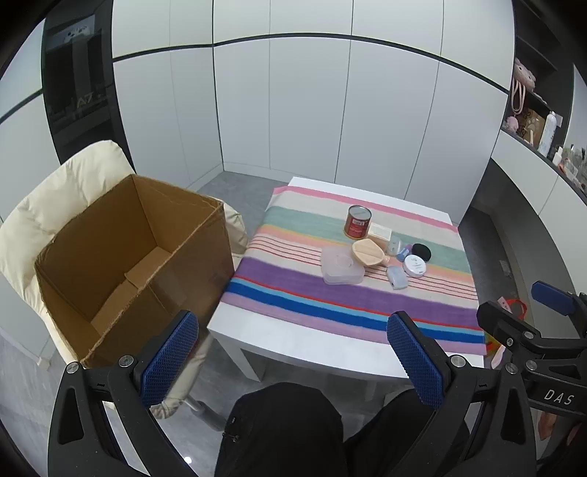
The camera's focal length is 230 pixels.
What's the camera depth reading for point (195, 199)? Tell me briefly. Answer: The estimated depth of point (195, 199) from the camera is 0.344 meters.
how far between point (413, 168) and point (177, 155)
Tell me briefly. Answer: Point (413, 168) and point (177, 155) are 1.436 meters apart.
Depth order question: does point (421, 80) come after point (431, 358) going away from the camera? Return a boolean. Answer: true
i need the depth for point (177, 155)
Tell me briefly. Answer: The range from the camera to point (177, 155) is 1.194 meters.
Taking depth into account, what's the distance between point (263, 224) and point (195, 199)? Tell me briefly. Answer: The distance of point (263, 224) from point (195, 199) is about 0.221 meters.
How much farther from the viewer is point (413, 168) than point (263, 224)? Tell me briefly. Answer: The camera's distance to point (413, 168) is greater than its distance to point (263, 224) by 0.585 meters.
Depth to point (229, 339), please. Tell me briefly. Answer: From the viewpoint of this photo, point (229, 339) is 0.357 meters away.
